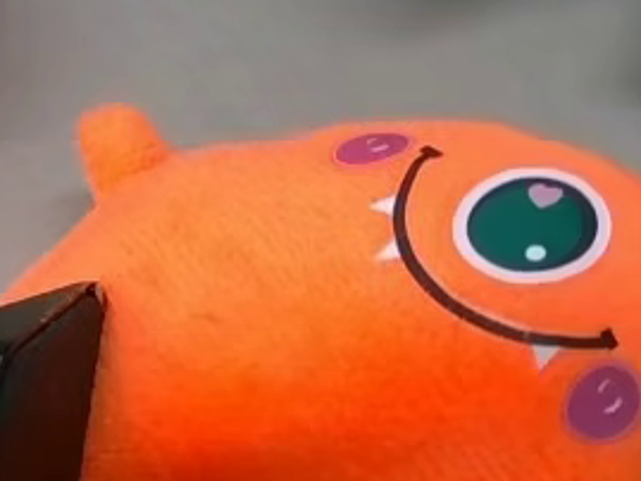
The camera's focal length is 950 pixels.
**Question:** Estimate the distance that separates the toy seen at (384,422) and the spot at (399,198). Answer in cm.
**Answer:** ~2.7 centimeters

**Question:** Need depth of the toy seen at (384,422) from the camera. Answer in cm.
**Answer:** ~9.6 centimeters

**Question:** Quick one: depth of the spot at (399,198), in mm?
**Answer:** ~108 millimeters

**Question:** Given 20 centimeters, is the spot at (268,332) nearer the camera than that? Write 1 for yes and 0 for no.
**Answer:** 1

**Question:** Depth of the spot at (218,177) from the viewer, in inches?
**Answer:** ~4.5 inches

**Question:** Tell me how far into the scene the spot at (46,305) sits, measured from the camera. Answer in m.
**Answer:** ~0.095 meters

